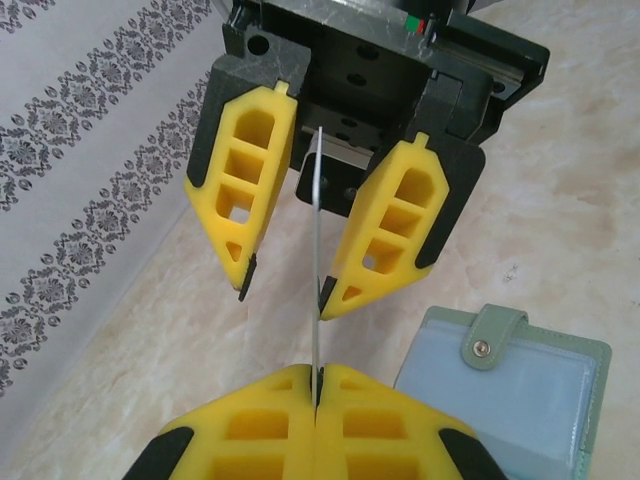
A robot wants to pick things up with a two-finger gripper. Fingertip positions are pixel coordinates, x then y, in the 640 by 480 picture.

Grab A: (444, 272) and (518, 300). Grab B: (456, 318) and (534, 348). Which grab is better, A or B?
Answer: B

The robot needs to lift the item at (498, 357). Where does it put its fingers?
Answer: [[458, 320], [528, 355]]

